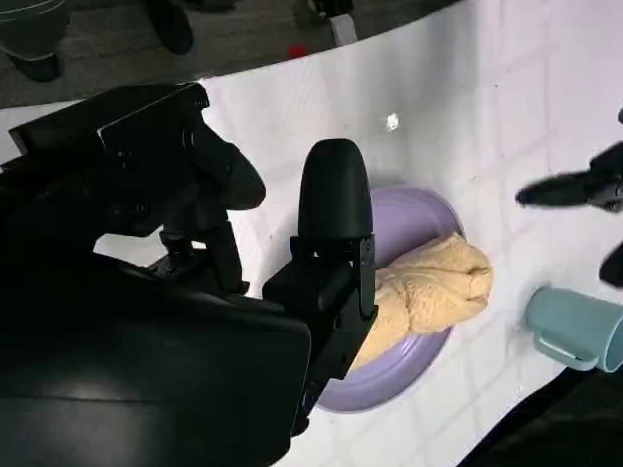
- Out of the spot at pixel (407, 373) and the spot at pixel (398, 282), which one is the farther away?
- the spot at pixel (407, 373)
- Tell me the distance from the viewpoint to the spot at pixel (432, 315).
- 312 millimetres
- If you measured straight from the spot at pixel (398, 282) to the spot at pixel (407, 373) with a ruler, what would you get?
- 125 millimetres
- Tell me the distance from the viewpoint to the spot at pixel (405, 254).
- 338 millimetres
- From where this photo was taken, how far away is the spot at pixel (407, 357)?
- 379 millimetres
